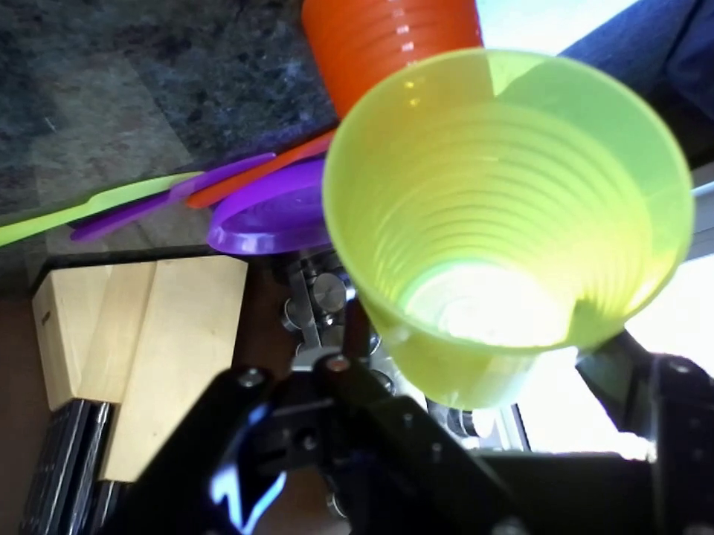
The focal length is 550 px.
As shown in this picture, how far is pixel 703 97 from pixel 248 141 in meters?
0.33

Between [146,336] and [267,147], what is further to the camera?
[146,336]

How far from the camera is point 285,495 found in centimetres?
67.4

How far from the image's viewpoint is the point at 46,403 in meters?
0.55

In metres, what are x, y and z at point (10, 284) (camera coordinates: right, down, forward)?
(-0.317, 0.016, 0.509)

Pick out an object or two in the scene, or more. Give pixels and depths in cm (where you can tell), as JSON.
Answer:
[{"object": "green cup", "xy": [500, 185]}, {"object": "knife block", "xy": [166, 334], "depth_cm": 51.5}]

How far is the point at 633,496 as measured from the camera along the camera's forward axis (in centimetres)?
8.5

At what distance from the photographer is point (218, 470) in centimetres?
8.9

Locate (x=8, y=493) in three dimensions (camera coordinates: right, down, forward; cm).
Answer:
(-32.1, 20.9, 51.1)

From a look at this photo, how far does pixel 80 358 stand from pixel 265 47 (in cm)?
34.2

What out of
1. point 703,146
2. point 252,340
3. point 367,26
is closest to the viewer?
point 367,26

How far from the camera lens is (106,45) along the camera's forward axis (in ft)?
0.74

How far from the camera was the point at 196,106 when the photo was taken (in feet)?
0.95

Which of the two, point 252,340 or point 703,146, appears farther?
point 252,340

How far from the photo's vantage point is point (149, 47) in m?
0.23

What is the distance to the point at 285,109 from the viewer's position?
315 mm

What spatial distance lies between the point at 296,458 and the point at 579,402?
67.1 cm

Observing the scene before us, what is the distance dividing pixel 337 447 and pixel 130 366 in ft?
1.39
